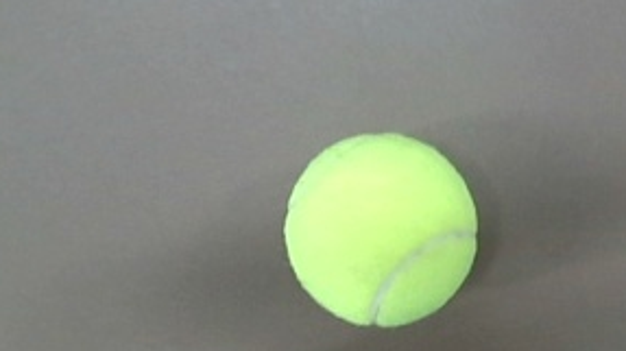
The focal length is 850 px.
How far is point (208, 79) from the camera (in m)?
0.322
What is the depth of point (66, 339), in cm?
32.8
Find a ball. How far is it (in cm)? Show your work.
Pixel: (378, 232)
Opposite edges: (284, 231), (478, 231)
Span in pixels = 478 - 284 = 194 px
Actual span ~ 6.5 cm
Depth = focal length * actual span / span in pixels = 850 * 6.5 / 194 = 28.5 cm
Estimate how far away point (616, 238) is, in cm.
32.2
